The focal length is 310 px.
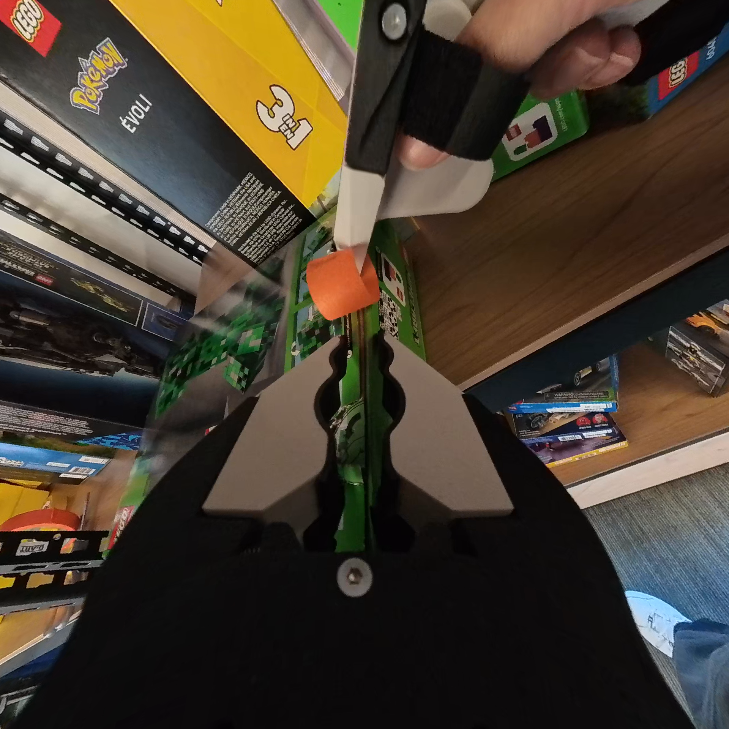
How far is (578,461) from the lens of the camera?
1.772 feet

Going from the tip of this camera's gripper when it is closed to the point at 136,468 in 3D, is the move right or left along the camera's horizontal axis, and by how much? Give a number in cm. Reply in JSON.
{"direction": "left", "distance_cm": 19.3}

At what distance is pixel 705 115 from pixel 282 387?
261 millimetres

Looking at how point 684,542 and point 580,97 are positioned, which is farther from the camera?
point 684,542

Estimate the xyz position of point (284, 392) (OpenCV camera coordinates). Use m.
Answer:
(-0.025, 0.009, 0.097)

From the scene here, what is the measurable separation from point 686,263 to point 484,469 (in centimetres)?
16.7

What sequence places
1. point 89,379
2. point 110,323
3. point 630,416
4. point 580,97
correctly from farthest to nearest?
point 630,416 → point 110,323 → point 89,379 → point 580,97

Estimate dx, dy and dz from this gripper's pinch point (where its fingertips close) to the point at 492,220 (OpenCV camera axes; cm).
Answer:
(9.6, -9.3, 7.5)

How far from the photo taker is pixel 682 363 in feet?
1.638

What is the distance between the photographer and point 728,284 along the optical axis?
167 millimetres

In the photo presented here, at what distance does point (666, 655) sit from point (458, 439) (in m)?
1.307

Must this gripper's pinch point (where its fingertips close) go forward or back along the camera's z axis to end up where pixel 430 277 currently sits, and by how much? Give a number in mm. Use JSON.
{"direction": "forward", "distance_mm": 92}

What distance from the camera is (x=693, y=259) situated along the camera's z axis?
14.8 centimetres

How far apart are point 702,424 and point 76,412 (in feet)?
2.683

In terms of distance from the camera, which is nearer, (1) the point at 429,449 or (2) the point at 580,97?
(1) the point at 429,449

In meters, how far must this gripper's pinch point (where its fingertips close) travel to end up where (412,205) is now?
0.061

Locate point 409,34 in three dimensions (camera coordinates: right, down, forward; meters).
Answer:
(0.011, -0.081, 0.075)

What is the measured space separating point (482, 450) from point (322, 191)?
0.732 feet

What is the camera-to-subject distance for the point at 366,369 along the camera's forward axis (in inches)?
5.61

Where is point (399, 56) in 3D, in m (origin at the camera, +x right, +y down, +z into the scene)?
(0.009, -0.079, 0.078)

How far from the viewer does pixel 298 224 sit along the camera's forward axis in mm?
263

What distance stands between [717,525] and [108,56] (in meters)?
1.445

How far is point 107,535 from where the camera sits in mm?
322

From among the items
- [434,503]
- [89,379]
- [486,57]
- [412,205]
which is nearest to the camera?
[434,503]

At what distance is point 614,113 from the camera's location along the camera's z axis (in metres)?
0.197

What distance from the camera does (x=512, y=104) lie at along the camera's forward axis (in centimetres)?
9.1

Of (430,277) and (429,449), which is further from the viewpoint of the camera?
(430,277)
